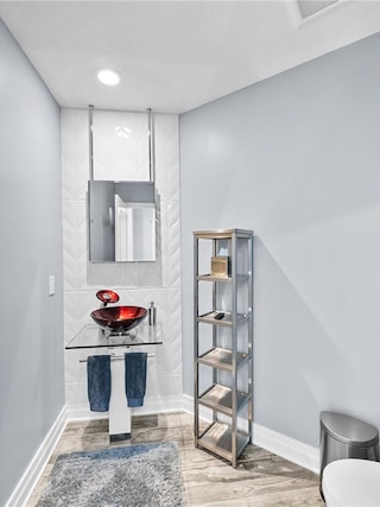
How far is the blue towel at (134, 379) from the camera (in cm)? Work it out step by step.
Endpoints: (136, 351), (136, 407)
Physical size: about 40.4 cm
Apparent size = 407 - 351 = 56 px
Focal length: about 290 px
Distance from the camera = focal length * physical size / apparent size = 290 * 40.4 / 56 = 209.2 cm
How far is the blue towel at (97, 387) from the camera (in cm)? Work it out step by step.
Endpoints: (98, 354), (98, 412)
Physical size: about 40.1 cm
Apparent size = 412 - 354 = 58 px
Distance from the camera = focal length * physical size / apparent size = 290 * 40.1 / 58 = 200.5 cm
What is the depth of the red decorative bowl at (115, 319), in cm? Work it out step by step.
Endpoints: (90, 316), (146, 316)
Physical size: about 37.9 cm
Apparent size = 146 - 90 = 56 px
Distance from the camera = focal length * physical size / apparent size = 290 * 37.9 / 56 = 196.3 cm
